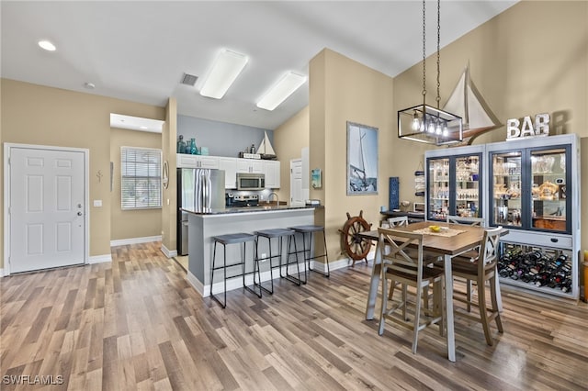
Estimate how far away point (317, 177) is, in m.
4.445
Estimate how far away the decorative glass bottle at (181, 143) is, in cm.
569.9
